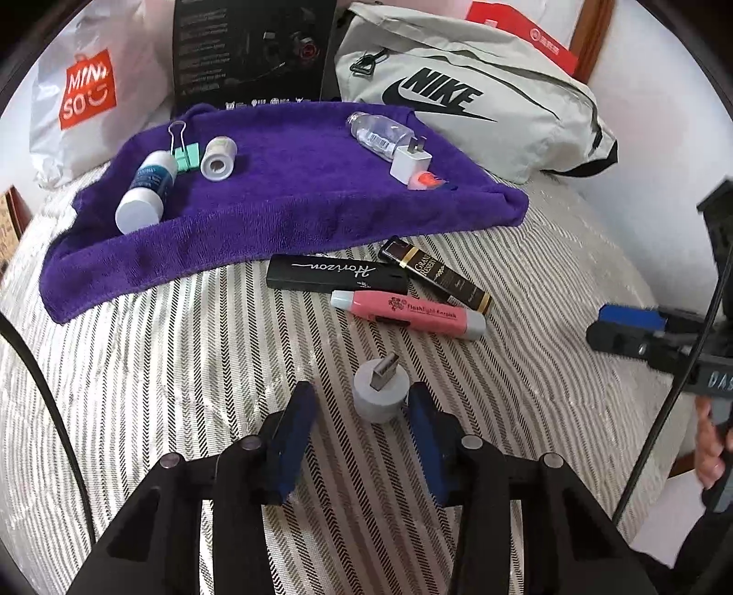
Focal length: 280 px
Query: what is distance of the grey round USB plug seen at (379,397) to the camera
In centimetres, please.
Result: 10.7 cm
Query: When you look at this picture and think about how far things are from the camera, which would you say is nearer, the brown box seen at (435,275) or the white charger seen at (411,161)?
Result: the brown box
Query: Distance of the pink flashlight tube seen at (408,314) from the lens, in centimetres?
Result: 14.5 cm
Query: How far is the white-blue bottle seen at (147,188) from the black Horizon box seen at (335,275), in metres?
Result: 0.147 m
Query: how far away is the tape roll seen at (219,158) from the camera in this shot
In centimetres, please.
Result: 17.6 cm
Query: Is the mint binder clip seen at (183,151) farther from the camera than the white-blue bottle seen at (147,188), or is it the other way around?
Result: the mint binder clip
